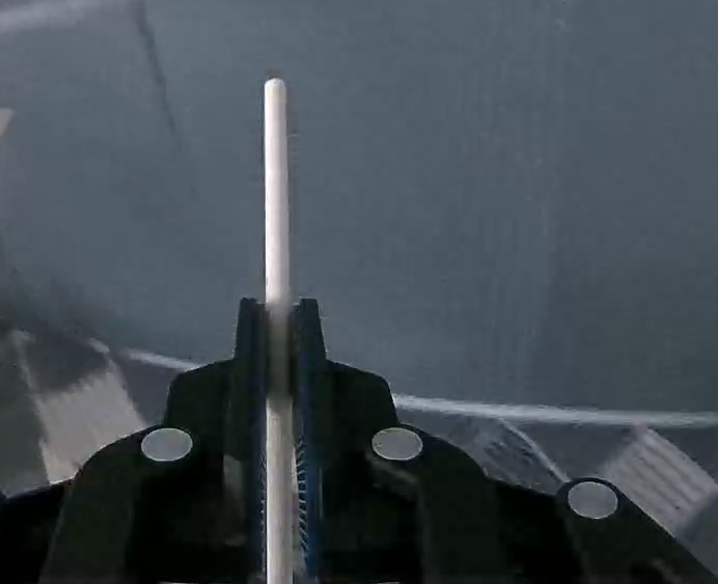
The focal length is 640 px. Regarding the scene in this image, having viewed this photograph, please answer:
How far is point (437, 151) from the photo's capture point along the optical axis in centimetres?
31.5

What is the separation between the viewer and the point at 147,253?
425mm

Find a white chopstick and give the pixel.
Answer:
[274, 189]

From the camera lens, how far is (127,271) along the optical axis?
0.45 meters

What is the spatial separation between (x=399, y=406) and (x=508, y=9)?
30.6 cm

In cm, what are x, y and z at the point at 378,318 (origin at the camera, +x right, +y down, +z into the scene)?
(1.3, 1.8, 41.8)

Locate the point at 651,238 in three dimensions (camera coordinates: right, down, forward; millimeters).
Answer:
(162, -23, 326)

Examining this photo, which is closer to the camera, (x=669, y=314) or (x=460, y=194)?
(x=460, y=194)

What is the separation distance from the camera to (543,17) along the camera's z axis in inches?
9.99

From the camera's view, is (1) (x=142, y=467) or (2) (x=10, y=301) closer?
(1) (x=142, y=467)

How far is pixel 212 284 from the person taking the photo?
43.2 cm

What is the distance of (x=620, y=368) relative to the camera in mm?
409

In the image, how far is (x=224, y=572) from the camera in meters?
0.07

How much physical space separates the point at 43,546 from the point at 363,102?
0.27 m

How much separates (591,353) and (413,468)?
13.88 inches

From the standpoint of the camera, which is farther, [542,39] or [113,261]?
[113,261]

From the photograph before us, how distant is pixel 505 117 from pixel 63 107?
0.26 m

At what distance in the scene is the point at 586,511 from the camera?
7.4 cm
